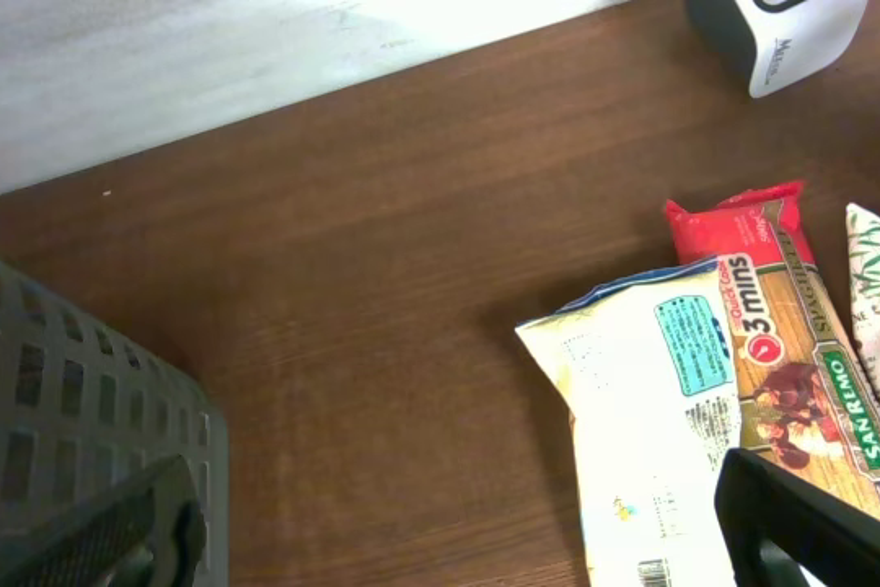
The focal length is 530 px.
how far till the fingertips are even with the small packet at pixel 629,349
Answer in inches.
8.2 inches
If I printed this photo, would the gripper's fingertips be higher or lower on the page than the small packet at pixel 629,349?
lower
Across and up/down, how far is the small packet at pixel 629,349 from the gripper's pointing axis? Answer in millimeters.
right: 105 millimeters, down: 102 millimeters
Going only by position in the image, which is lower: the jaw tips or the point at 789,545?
the point at 789,545
